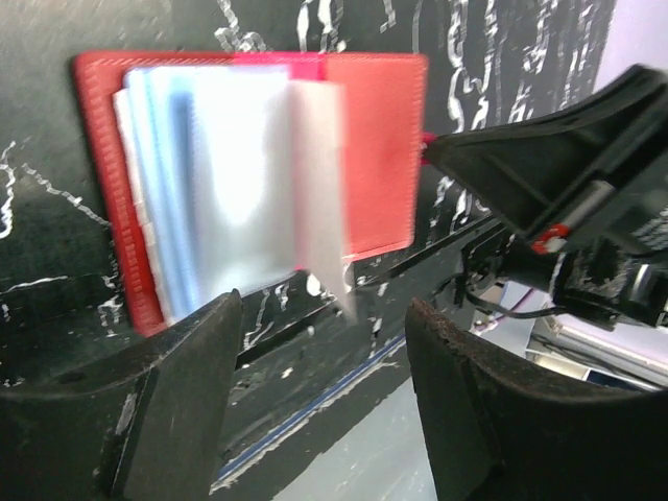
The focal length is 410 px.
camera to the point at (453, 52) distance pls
approximately 27 centimetres
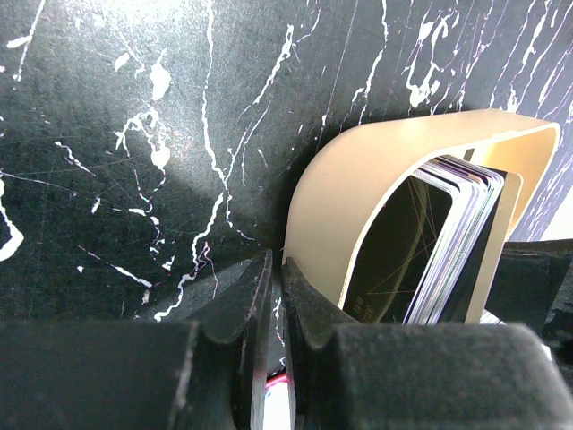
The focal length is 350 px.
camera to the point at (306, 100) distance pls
approximately 13 centimetres
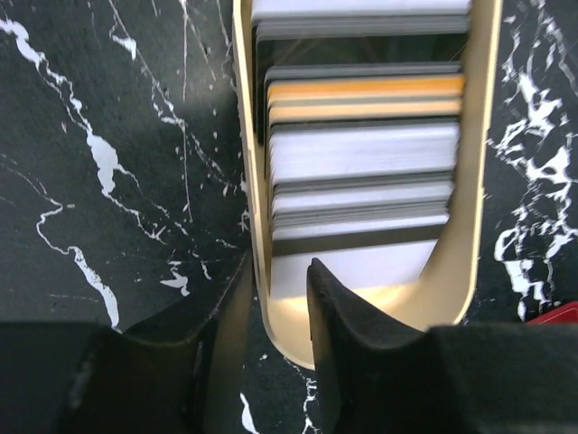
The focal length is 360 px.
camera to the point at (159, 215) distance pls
approximately 18 centimetres
